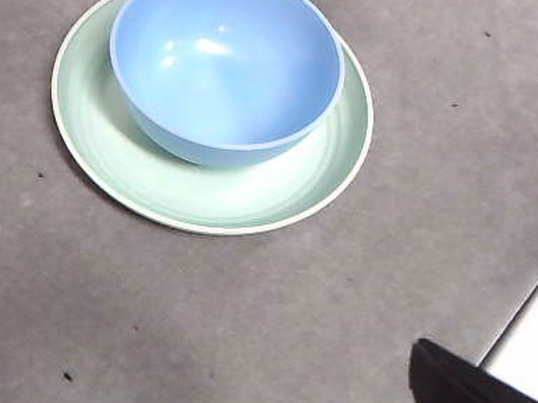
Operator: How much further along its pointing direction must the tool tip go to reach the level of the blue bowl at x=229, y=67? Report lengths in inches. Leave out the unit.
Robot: 12.9
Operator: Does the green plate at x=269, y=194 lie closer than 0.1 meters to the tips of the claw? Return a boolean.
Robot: false
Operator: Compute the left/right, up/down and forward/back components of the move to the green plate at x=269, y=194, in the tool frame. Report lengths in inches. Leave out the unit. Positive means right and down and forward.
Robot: (2.1, 2.2, 10.1)
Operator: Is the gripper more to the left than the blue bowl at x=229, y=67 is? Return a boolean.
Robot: true
